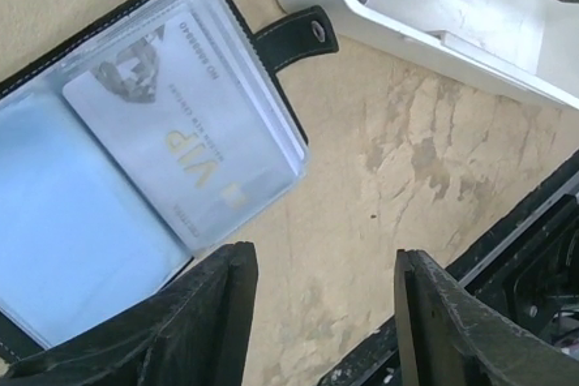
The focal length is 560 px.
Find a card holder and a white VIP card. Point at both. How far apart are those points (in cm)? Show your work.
Card holder: at (17, 218), depth: about 19.4 cm
White VIP card: at (159, 98), depth: about 21.0 cm
Offset across the image: about 6.2 cm
Depth offset = 21.0 - 19.4 = 1.6 cm
Distance = sqrt(offset across the image^2 + depth offset^2) = sqrt(6.2^2 + 1.6^2) = 6.4 cm
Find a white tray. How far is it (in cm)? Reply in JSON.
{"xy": [531, 48], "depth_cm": 41.7}
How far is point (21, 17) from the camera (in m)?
0.198
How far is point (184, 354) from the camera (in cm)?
9.0
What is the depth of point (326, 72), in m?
0.298
